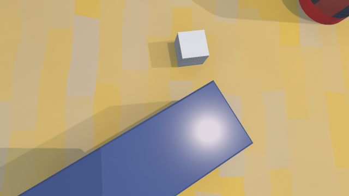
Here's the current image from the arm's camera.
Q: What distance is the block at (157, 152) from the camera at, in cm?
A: 15.4 cm
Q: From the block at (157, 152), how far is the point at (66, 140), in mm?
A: 101 mm
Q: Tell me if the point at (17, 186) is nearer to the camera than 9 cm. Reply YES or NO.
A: NO
